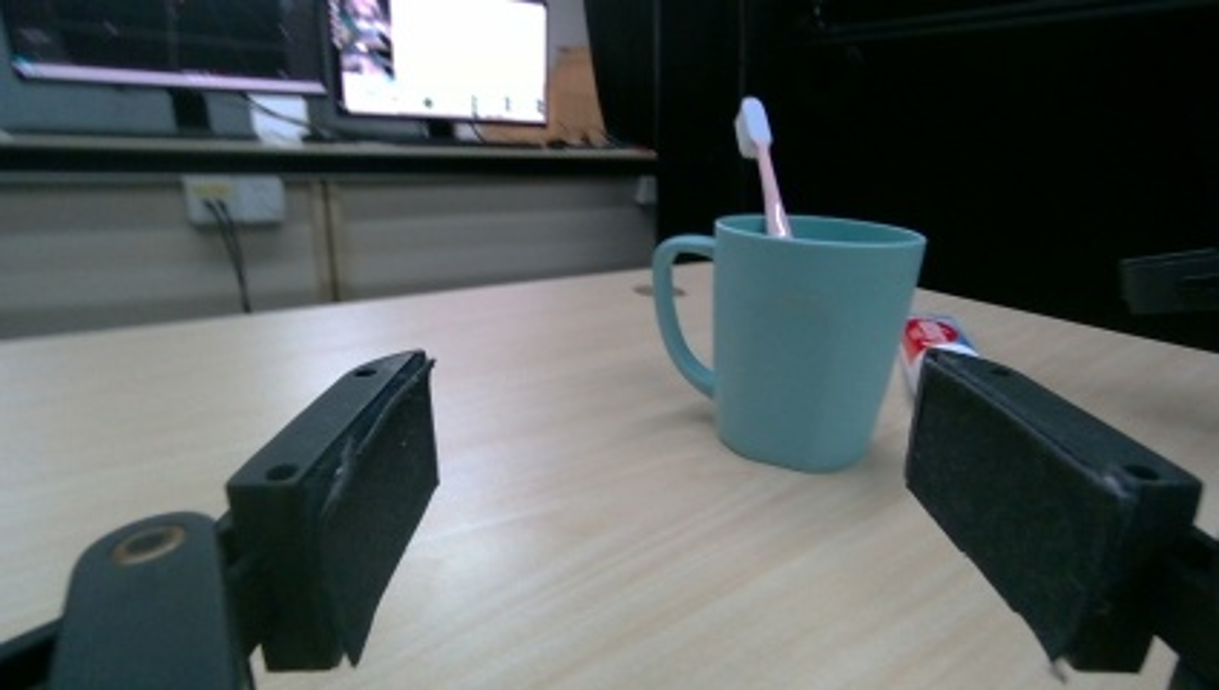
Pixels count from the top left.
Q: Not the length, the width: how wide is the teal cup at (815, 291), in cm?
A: 11.0 cm
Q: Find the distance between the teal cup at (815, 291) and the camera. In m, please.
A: 0.238 m
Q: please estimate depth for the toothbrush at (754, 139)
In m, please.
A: 0.319 m
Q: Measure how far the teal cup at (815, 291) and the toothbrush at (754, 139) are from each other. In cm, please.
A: 11.7 cm
